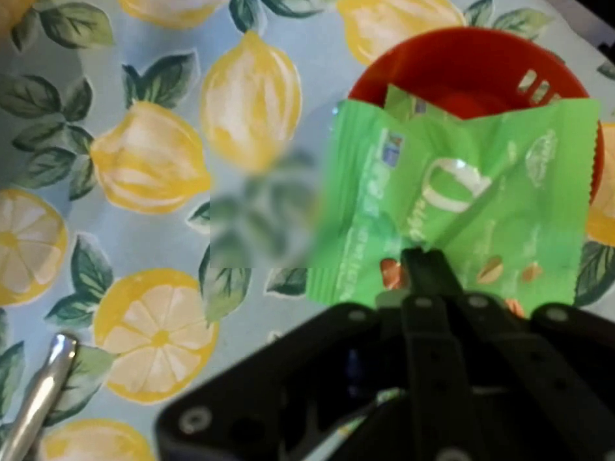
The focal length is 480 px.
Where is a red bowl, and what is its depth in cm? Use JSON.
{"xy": [475, 60], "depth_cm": 25.2}
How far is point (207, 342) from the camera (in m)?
0.28
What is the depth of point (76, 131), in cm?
31.5
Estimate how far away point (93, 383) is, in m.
0.28
